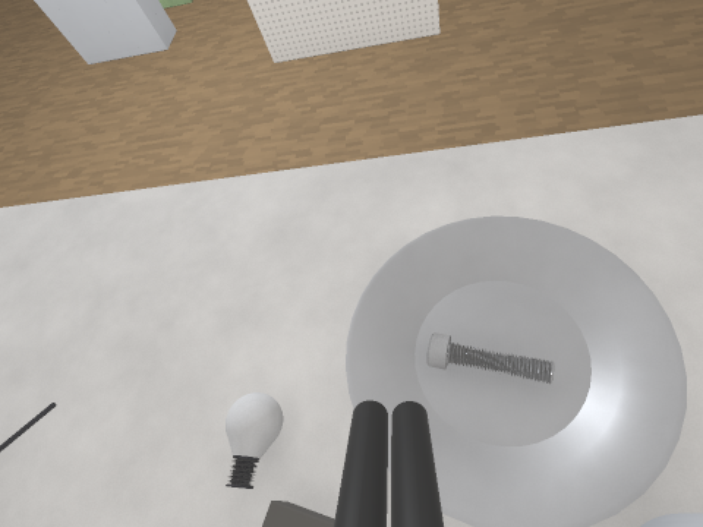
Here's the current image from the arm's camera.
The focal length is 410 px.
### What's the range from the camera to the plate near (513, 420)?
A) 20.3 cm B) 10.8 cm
A)

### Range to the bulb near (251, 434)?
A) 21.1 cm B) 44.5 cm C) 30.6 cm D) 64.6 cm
A)

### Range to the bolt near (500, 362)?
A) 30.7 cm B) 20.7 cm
B)

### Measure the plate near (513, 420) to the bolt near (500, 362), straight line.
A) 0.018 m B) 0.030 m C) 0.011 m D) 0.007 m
B)

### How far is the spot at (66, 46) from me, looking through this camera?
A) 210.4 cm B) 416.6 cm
A)

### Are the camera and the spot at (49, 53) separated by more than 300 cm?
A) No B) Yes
A)

